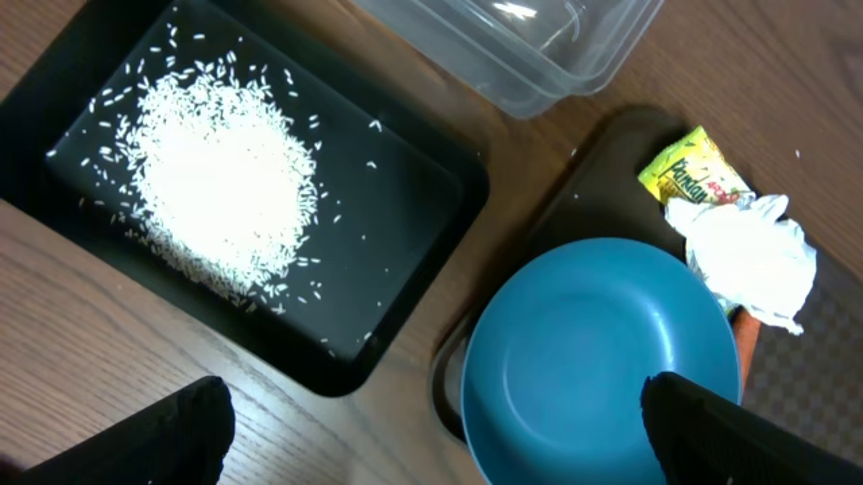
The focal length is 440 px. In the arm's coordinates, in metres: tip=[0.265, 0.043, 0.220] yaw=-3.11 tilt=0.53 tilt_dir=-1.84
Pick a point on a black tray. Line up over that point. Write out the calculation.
Black tray: pixel (406, 204)
Spot straight below the gripper: (381, 303)
Offset right in the picture ~ 0.018 m
Offset up in the picture ~ 0.073 m
Picture right, in the arm's axes = (cos(yaw), sin(yaw)) = (cos(-3.11), sin(-3.11)) = (-1.000, -0.032)
Picture up, in the arm's axes = (-sin(yaw), cos(yaw)) = (0.032, -1.000)
Move = offset right * picture right + offset up * picture up = 0.018 * (-1.000, -0.032) + 0.073 * (0.032, -1.000) = (-0.016, -0.074) m
New position = tip + move = (0.265, 0.043) + (-0.016, -0.074) = (0.249, -0.031) m
Length of the move = sqrt((-0.016)**2 + (-0.074)**2) = 0.076 m
Lined up to begin with (within 0.02 m)? 0.076 >= 0.02, so no
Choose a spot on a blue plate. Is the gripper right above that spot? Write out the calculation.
Blue plate: pixel (603, 317)
Spot straight below the gripper: (381, 303)
Offset right in the picture ~ 0.172 m
Offset up in the picture ~ -0.011 m
Picture right, in the arm's axes = (cos(yaw), sin(yaw)) = (cos(-3.11), sin(-3.11)) = (-1.000, -0.032)
Picture up, in the arm's axes = (-sin(yaw), cos(yaw)) = (0.032, -1.000)
Move = offset right * picture right + offset up * picture up = 0.172 * (-1.000, -0.032) + (-0.011) * (0.032, -1.000) = (-0.172, 0.005) m
New position = tip + move = (0.265, 0.043) + (-0.172, 0.005) = (0.093, 0.048) m
Length of the move = sqrt((-0.172)**2 + 0.005**2) = 0.172 m
Lined up (within 0.02 m)? 0.172 >= 0.02, so no
